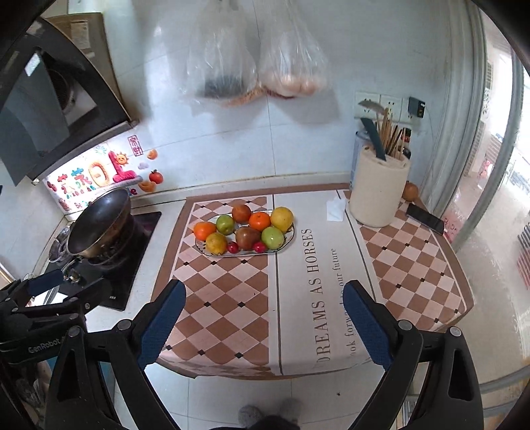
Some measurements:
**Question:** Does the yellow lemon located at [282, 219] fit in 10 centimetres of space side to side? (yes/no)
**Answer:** Yes

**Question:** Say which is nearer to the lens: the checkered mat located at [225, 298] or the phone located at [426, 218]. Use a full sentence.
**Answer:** The nearer to the camera, of the checkered mat located at [225, 298] and the phone located at [426, 218], is the checkered mat.

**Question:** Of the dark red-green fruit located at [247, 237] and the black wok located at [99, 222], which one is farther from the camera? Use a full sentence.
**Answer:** Of the two, the black wok located at [99, 222] and the dark red-green fruit located at [247, 237], the farther is the black wok.

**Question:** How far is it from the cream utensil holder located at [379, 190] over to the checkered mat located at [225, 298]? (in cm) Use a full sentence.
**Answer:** The checkered mat located at [225, 298] lies at a distance from the cream utensil holder located at [379, 190] of about 46.6 centimetres.

